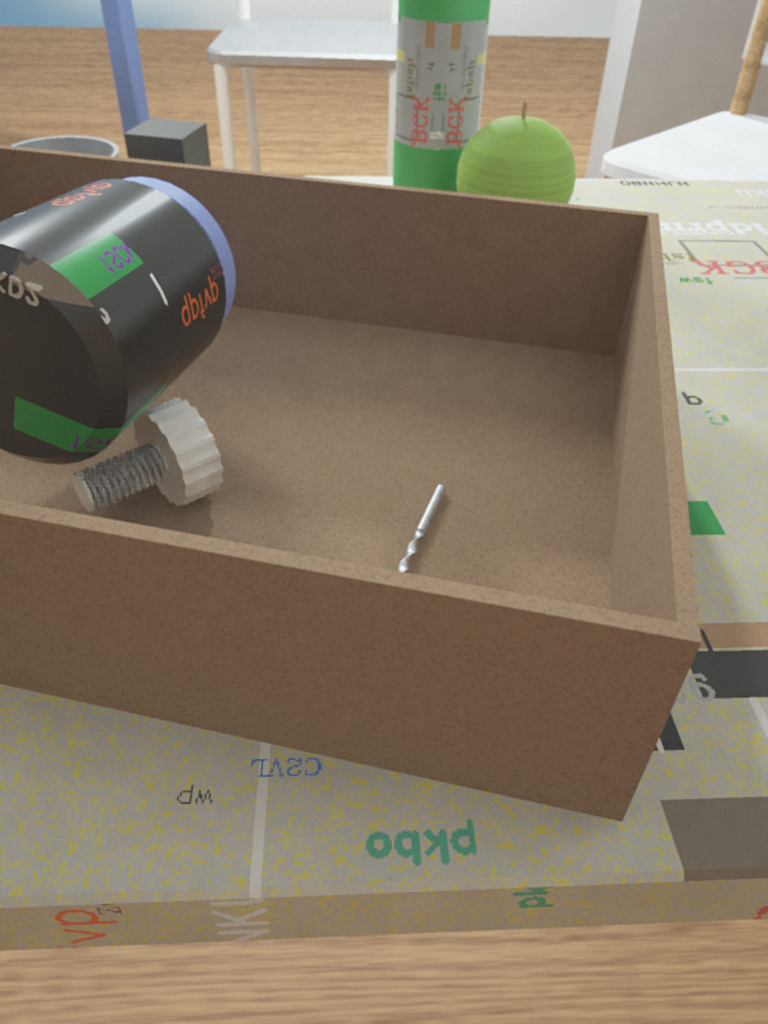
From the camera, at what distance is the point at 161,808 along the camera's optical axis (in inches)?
8.42

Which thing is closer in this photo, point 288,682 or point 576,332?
point 288,682

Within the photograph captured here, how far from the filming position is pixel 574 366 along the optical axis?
0.39 m

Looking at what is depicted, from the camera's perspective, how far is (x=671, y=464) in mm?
213

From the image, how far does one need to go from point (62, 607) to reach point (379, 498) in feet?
0.45

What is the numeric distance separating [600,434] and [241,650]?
0.687ft

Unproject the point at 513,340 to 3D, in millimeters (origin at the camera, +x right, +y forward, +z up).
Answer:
(67, 410, 89)

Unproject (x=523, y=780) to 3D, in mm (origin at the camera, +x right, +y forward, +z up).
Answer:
(38, 212, -72)

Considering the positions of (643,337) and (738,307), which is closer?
(643,337)

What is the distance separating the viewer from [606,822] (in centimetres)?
21.4

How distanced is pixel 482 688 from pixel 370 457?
6.23 inches

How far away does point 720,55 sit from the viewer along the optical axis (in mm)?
2044

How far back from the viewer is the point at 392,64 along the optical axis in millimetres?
1679

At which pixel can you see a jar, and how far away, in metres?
(103, 311), 0.234 metres

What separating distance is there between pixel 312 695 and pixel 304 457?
0.14 meters

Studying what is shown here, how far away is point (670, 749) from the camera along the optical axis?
9.13 inches

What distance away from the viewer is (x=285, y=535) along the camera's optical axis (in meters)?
0.29

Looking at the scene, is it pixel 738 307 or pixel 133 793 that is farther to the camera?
pixel 738 307
